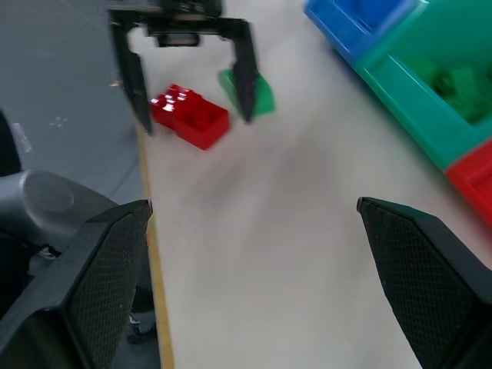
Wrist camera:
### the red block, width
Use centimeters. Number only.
3.5

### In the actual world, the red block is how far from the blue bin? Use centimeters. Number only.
16.0

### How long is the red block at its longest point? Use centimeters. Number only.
6.2

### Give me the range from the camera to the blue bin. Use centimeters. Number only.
26.3

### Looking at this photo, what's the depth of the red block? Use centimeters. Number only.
23.0

